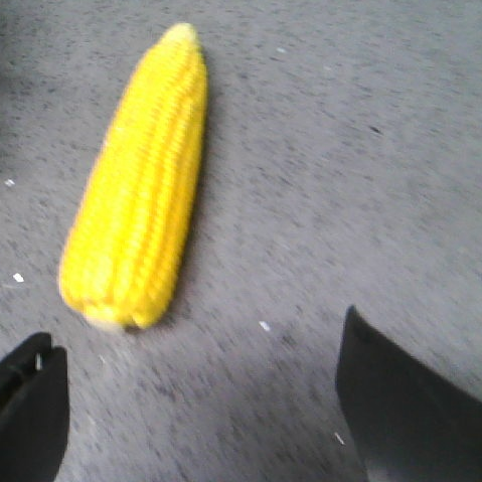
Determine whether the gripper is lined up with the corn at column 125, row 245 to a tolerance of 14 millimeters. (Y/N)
N.

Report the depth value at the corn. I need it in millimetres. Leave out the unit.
213

